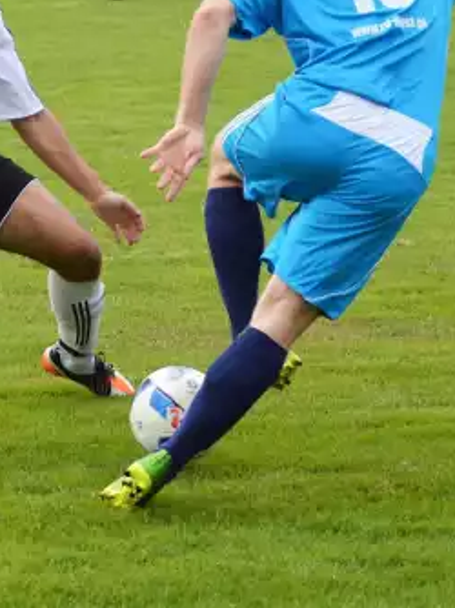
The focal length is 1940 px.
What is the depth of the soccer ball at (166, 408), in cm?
603.5
